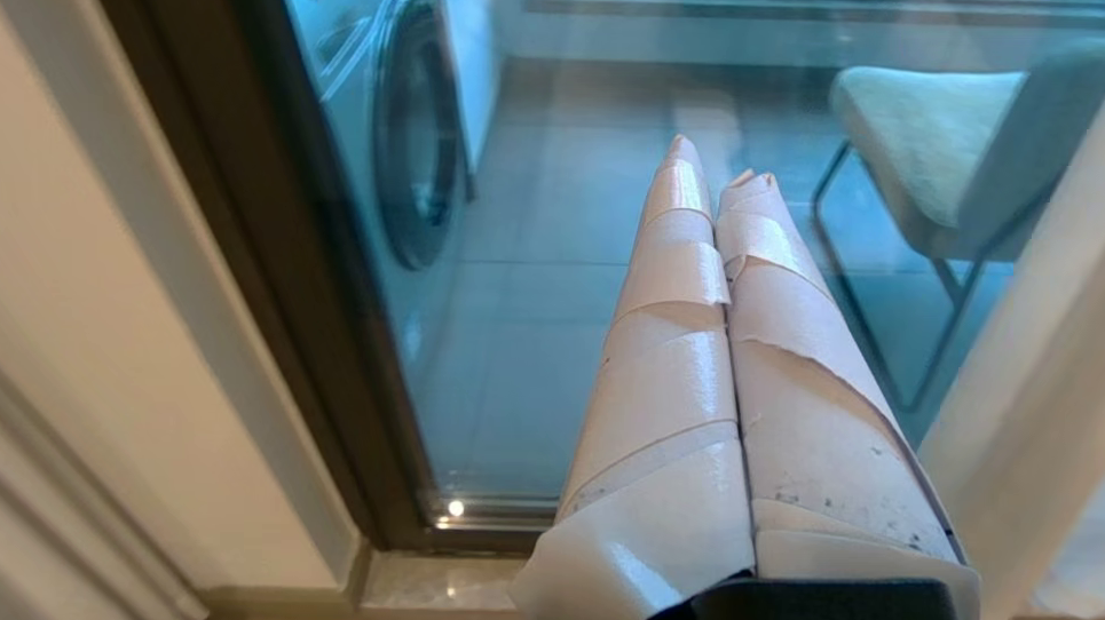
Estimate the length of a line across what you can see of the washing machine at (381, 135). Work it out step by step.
Actual size ≈ 12.2 cm
Edges: (336, 150), (458, 112)
Apparent size = √((458 − 336)² + (150 − 112)²) = 128 px
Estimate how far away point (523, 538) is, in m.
1.127
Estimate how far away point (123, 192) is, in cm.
57.2
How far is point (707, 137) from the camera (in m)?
0.692
